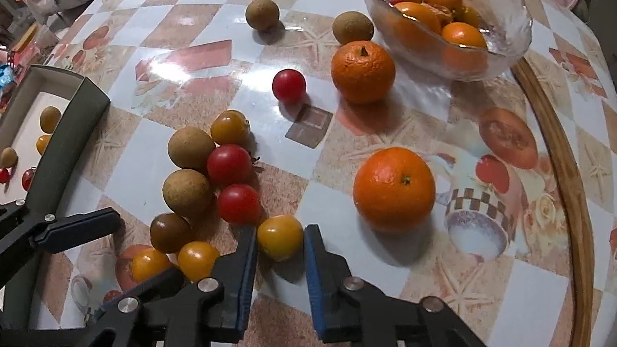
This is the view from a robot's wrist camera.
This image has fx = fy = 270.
is the red tomato at pixel [228, 164] over 3.9 centimetres wide
(A) No (B) Yes
A

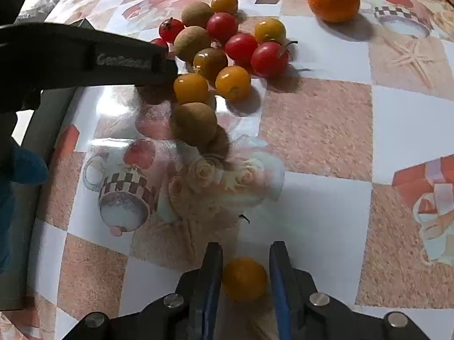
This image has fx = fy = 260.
is the small orange tomato at pixel [232, 83] over 1 centimetre wide
(A) No (B) Yes
B

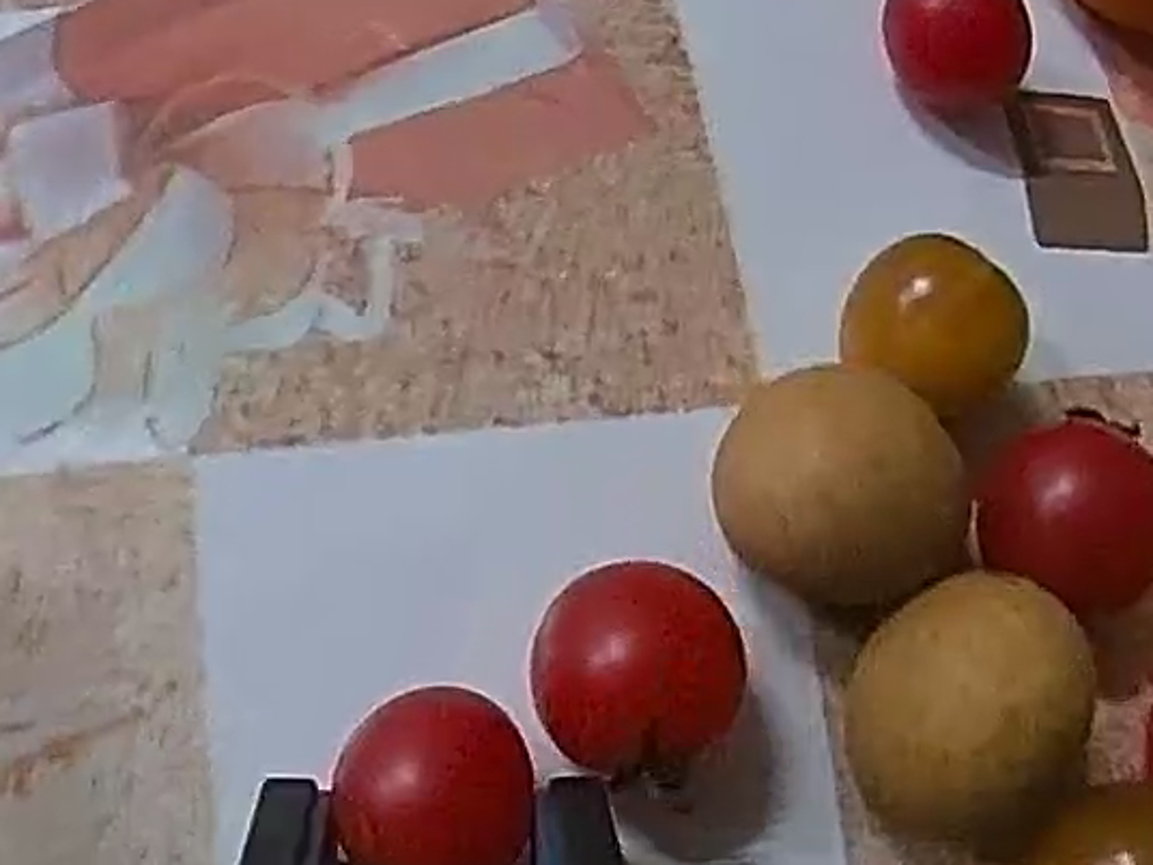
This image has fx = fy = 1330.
is the red cherry tomato at pixel [642, 655] over 1 centimetre wide
(A) No (B) Yes
B

